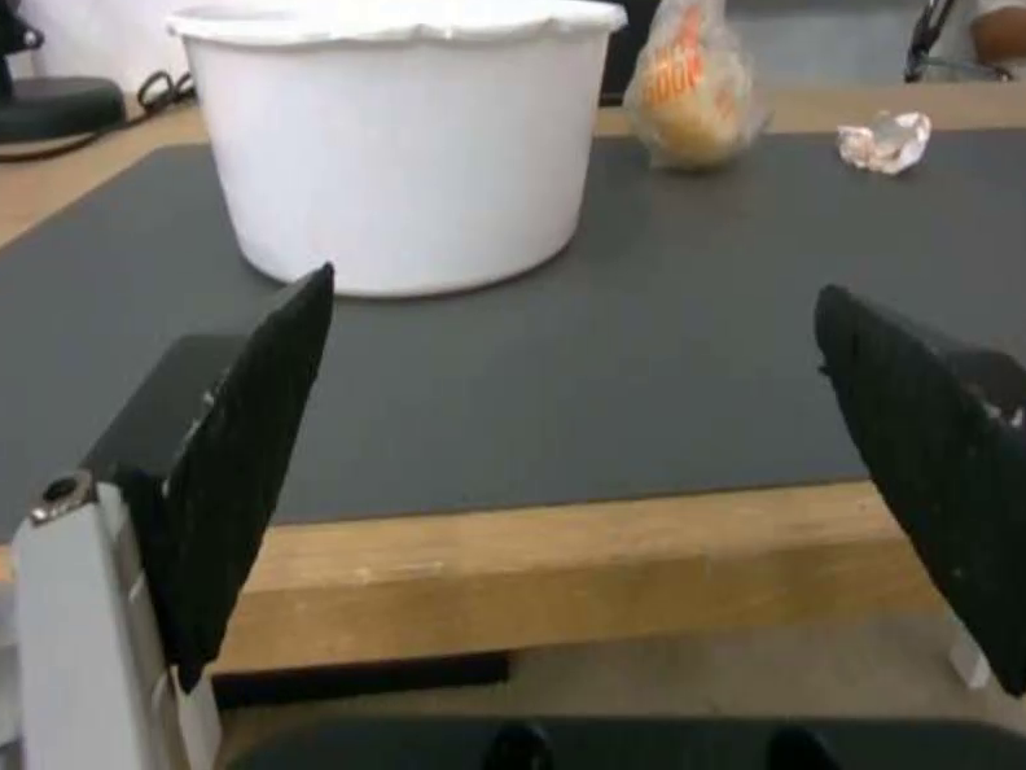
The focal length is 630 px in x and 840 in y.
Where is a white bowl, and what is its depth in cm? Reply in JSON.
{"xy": [402, 139], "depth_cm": 24.6}
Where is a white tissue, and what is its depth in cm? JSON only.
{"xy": [889, 145], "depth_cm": 44.6}
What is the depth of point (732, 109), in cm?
41.6
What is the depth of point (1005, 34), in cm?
177.8
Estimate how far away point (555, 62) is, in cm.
26.3
